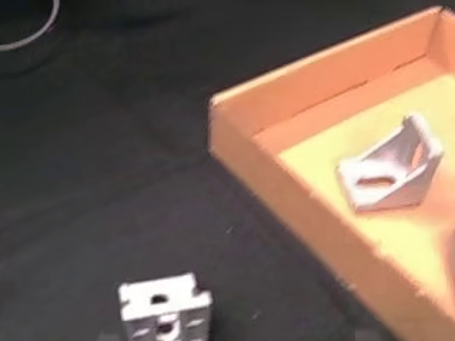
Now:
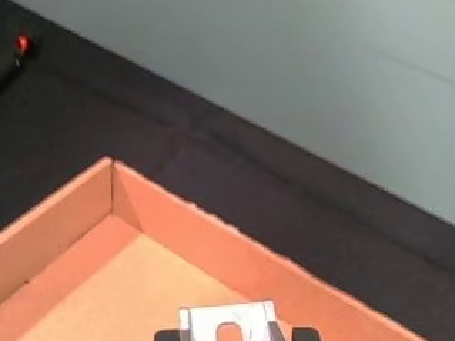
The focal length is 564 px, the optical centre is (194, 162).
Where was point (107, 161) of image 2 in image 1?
[437, 9]
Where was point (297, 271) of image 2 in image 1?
out of view
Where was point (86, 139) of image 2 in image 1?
[399, 12]
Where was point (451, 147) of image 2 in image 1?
out of view
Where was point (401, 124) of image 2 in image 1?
out of view
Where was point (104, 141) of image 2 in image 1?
hidden
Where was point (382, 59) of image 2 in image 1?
out of view
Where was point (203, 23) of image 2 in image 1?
out of view
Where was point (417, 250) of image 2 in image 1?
out of view
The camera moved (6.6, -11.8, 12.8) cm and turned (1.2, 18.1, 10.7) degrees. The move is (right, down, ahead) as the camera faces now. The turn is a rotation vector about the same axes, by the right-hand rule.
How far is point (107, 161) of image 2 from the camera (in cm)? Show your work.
Match in image 1: (437, 9)
Lens distortion: small
Corrected for the turn = (437, 9) rotated by (-1.2, -18.1, -10.7) degrees = (217, 9)
Shift in y = 9 − 161 = -152 px
Pixels from centre = 9 − 162 = -153 px
Depth = (focal length × move down − pixels from centre × move ahead) / shift = (564 × (-11.8) − (-153) × 12.8) / (-152) = (-6655.2 − (-1958.4)) / (-152) = -4696.8 / (-152) = 30.9 cm
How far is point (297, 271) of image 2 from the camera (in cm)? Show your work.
Match in image 1: out of view, so can't triangulate
Depth by eye ≈ 26.8 cm
